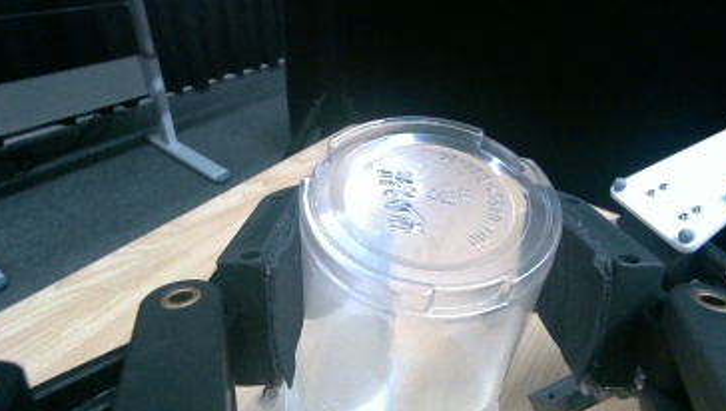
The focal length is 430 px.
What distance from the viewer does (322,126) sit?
5.484ft

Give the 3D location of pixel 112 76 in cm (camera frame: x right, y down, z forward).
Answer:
(-90.0, -46.3, 158.5)

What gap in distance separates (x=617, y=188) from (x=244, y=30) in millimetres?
2580

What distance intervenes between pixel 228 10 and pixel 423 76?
1.611 metres

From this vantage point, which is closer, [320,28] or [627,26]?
[627,26]

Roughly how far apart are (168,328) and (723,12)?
0.970m

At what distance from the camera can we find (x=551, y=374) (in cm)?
35.7

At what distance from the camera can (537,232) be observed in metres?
0.079

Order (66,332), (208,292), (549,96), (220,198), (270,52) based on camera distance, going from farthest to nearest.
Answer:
(270,52), (549,96), (220,198), (66,332), (208,292)

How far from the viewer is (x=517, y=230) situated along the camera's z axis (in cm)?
7.9

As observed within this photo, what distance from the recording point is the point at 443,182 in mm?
89

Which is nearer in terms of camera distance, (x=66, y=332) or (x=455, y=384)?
(x=455, y=384)

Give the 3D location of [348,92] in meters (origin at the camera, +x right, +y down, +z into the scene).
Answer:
(-0.049, -0.382, 1.472)

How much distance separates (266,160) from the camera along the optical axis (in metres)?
1.790

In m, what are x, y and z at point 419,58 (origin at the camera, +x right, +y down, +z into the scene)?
(0.157, -0.403, 1.185)

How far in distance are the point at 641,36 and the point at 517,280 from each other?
948 millimetres

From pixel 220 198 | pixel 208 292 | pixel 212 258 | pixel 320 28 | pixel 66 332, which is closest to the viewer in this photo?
pixel 208 292

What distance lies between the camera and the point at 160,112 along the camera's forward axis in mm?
1727

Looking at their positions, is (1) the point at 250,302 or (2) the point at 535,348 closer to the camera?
(1) the point at 250,302

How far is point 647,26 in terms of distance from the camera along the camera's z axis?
78.8 centimetres

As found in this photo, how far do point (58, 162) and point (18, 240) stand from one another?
47.8 centimetres

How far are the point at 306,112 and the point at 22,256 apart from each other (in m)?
1.007

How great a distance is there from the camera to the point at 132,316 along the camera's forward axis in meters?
0.394
